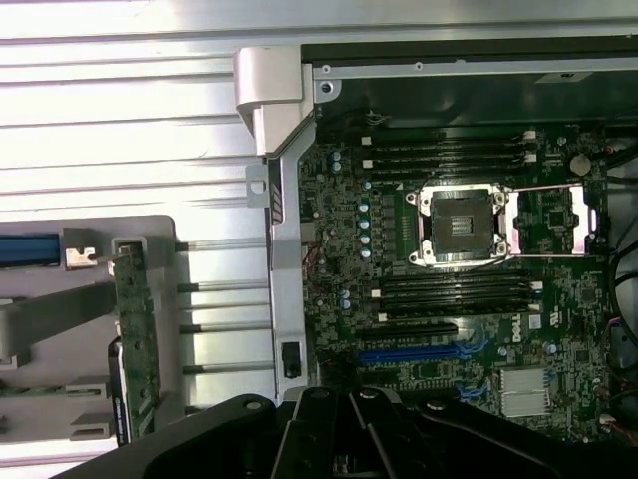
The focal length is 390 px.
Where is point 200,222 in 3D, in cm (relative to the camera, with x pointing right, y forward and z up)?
(-11.2, 37.5, 2.1)

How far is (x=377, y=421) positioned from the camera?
9.3 cm

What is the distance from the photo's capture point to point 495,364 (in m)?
0.368

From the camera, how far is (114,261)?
11.33 inches

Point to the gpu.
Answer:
(135, 340)

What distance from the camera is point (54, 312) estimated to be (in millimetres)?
280

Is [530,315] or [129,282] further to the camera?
[530,315]

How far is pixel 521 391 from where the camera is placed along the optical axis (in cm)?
36.3

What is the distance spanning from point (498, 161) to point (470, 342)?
0.170 meters

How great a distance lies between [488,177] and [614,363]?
0.219m

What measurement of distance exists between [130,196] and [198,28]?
0.171 meters

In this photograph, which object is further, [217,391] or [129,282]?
[217,391]

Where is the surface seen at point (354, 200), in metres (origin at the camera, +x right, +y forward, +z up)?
(0.033, 0.358, 0.040)

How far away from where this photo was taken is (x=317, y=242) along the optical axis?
0.357 m

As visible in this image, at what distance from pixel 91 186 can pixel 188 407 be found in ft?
0.764

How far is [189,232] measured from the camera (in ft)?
1.232

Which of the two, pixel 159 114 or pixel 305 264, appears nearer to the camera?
pixel 305 264

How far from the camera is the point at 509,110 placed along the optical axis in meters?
0.318
